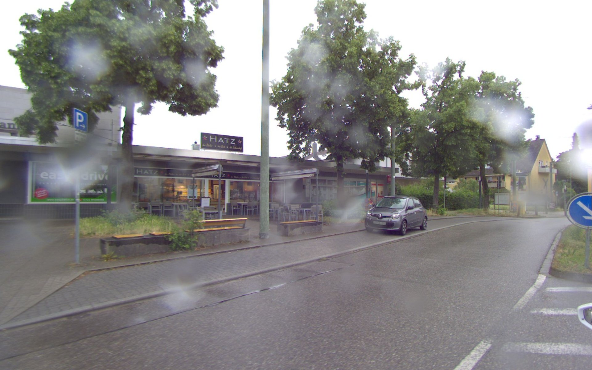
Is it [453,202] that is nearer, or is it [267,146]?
[267,146]

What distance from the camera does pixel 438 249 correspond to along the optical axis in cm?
865

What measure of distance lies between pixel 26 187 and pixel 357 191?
73.9ft

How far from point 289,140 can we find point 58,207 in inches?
518

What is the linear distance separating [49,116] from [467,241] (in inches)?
572

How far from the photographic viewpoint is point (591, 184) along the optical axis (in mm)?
48913

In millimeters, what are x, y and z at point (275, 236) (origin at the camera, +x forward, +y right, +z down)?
(10424, -782, 1634)

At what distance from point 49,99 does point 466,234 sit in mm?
15349

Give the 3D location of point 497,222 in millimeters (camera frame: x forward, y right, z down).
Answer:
(6729, 4423, 744)

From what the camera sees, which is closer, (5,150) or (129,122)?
(129,122)

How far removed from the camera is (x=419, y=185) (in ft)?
108

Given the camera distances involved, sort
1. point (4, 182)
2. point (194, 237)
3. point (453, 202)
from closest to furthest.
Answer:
point (194, 237) < point (4, 182) < point (453, 202)

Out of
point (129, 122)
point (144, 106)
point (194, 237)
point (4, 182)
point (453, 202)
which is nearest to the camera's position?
point (194, 237)

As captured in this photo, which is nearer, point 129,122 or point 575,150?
point 129,122

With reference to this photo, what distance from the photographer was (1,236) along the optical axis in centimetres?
941

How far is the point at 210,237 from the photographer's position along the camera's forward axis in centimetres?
877

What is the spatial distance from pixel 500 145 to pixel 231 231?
24617mm

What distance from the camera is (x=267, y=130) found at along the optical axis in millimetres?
10595

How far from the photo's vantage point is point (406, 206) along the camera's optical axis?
41.8ft

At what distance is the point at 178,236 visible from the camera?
316 inches

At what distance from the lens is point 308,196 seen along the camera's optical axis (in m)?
24.5

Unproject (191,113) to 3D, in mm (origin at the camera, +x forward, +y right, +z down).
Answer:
(13746, -4808, -3195)

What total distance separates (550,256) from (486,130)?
60.3 ft
